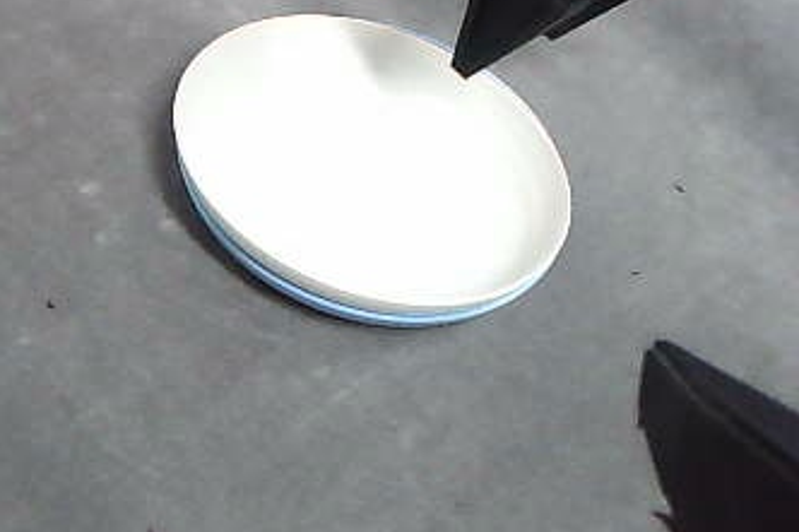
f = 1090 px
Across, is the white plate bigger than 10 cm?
yes
